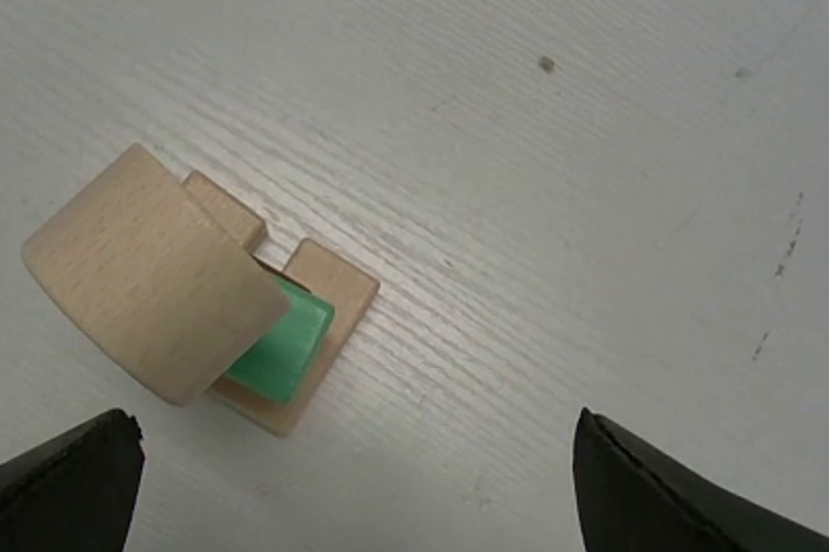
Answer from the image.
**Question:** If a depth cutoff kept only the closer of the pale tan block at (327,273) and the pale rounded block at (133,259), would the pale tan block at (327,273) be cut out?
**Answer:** yes

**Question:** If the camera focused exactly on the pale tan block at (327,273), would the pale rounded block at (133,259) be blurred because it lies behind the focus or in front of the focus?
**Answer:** in front of the focus

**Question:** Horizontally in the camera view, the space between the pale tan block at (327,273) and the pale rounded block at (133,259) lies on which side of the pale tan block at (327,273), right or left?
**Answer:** left

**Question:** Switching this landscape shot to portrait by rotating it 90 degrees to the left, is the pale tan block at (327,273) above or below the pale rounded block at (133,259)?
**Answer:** above

